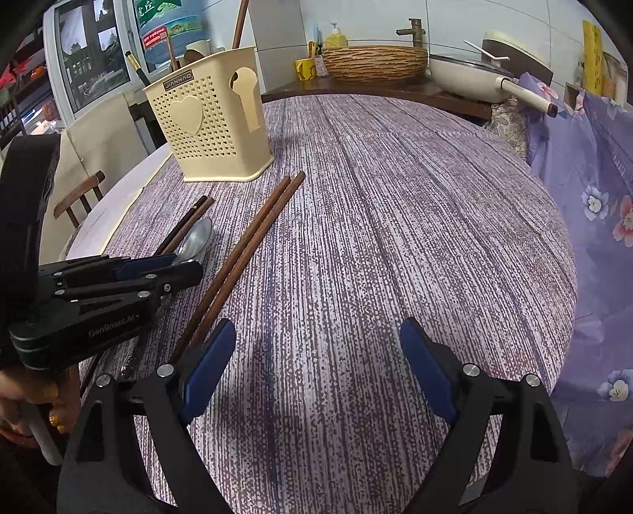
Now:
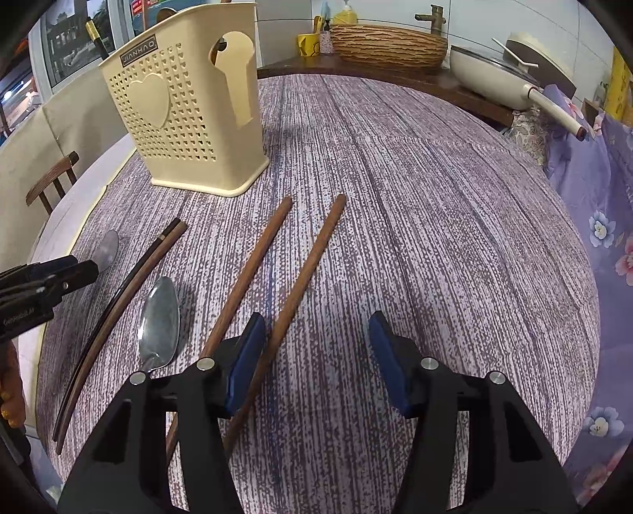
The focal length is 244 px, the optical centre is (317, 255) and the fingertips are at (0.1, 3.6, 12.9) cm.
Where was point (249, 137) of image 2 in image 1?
[258, 140]
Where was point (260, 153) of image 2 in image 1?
[267, 153]
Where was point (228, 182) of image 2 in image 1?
[245, 171]
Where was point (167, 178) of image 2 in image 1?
[197, 175]
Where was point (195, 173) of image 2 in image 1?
[220, 167]
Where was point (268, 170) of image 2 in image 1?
[273, 164]
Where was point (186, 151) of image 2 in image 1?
[214, 150]
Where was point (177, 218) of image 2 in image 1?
[208, 196]
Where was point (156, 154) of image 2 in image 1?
[189, 156]
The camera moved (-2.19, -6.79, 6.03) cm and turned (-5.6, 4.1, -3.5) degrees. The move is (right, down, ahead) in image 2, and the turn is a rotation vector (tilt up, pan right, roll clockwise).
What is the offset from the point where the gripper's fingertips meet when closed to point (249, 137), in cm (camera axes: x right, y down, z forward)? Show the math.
Match in image 1: (258, 140)
Lens distortion: too large to triangulate
Estimated depth ≈ 17.7 cm
Right of the camera ≈ -5.5 cm
Down from the camera ≈ -9.6 cm
From the fingertips = (right, down, depth) − fingertips = (-5.5, -9.6, 17.7) − (0.1, 3.6, 12.9) = (-5.6, -13.2, 4.8) cm
If I closed now, would that point be between the fingertips? no
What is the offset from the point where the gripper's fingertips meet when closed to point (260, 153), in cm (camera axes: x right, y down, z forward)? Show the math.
Match in image 1: (267, 153)
Lens distortion: too large to triangulate
Estimated depth ≈ 20.1 cm
Right of the camera ≈ -5.1 cm
Down from the camera ≈ -9.1 cm
From the fingertips = (right, down, depth) − fingertips = (-5.1, -9.1, 20.1) − (0.1, 3.6, 12.9) = (-5.2, -12.7, 7.2) cm
If I closed now, would that point be between the fingertips? no
